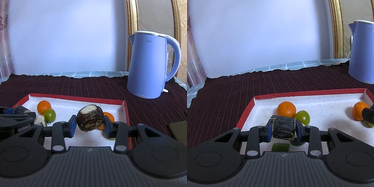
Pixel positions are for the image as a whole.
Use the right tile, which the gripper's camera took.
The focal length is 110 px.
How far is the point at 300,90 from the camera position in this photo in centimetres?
33.6

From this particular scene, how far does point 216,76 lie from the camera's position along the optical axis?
94.9cm

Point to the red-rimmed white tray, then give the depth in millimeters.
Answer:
(245, 113), 238 millimeters

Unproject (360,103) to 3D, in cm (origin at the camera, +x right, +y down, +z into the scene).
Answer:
(17.7, 2.1, 19.2)

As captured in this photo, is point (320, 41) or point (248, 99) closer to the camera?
point (248, 99)

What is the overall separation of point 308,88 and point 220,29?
86.6 centimetres

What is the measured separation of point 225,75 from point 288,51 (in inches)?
24.91

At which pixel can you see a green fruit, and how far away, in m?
[302,117], 0.203 m

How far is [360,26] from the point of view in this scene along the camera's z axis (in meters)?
0.238

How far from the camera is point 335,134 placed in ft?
0.261

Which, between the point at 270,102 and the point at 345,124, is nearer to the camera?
the point at 345,124

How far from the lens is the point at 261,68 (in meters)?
0.582

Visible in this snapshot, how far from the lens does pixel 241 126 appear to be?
214mm

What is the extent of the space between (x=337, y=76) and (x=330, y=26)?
441mm

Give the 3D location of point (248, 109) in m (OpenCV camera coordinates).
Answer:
(-0.077, 0.038, 0.254)

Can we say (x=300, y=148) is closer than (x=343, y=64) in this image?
Yes

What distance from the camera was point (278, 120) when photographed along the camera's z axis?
13.4 cm

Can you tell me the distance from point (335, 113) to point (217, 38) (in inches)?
39.53

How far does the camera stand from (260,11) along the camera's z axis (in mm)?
601
